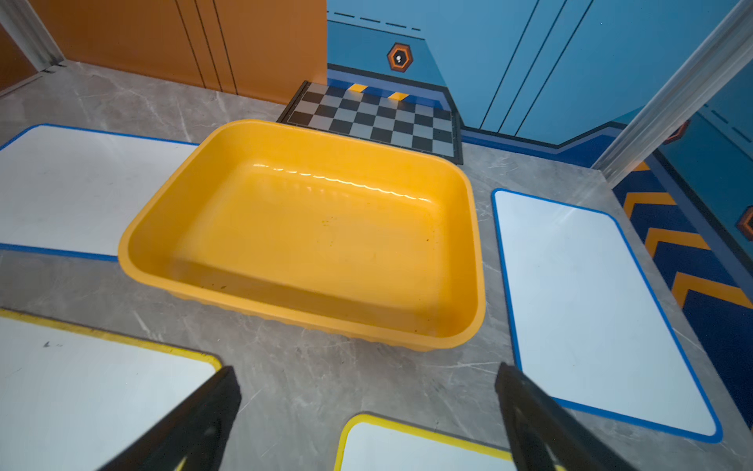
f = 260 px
Question: How far in the gripper's pointing direction does the yellow-rimmed whiteboard seen at (x=90, y=385) lie beyond the fingertips? (Unit: inches) Digits only.
Answer: 3.6

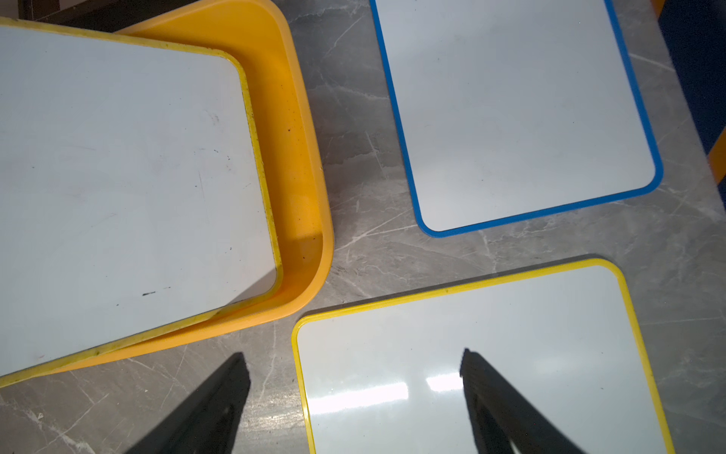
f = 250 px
Question: How far in the gripper's pointing direction does the yellow-rimmed whiteboard seen at (x=140, y=240) lie beyond the fingertips? (Unit: inches) Digits only.
Answer: 3.2

